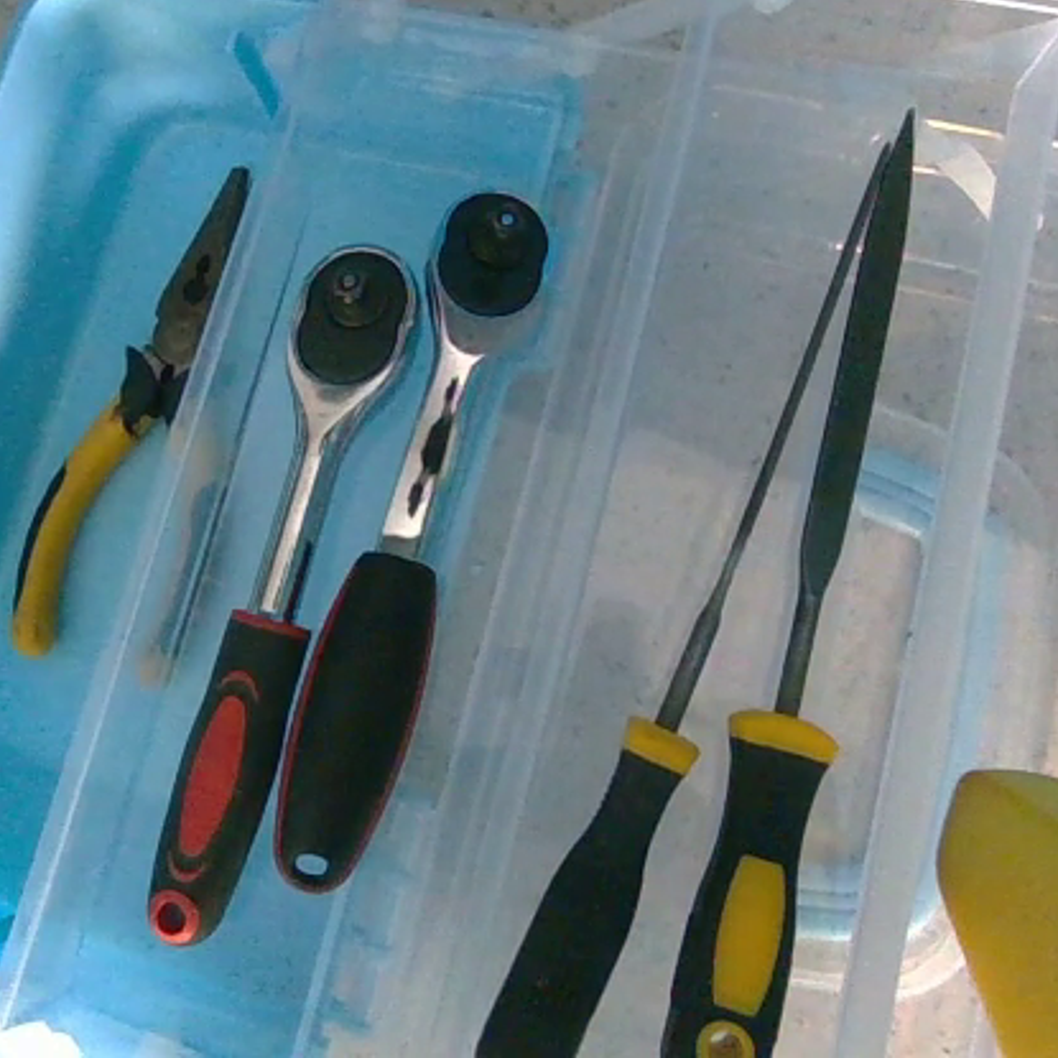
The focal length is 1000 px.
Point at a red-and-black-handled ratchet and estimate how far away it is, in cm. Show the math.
Location: (350, 332)
Edge pixels: (183, 944), (372, 250)
Size in the image = √((372 − 183)² + (944 − 250)²) = 719 px
Real size ≈ 14.8 cm
Distance = focal length × real size / size in the image = 1000 × 14.8 / 719 = 20.6 cm
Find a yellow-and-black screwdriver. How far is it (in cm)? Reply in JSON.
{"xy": [740, 942], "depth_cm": 15.2}
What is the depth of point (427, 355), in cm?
21.9
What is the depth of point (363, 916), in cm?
23.2
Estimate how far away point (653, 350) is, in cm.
29.6
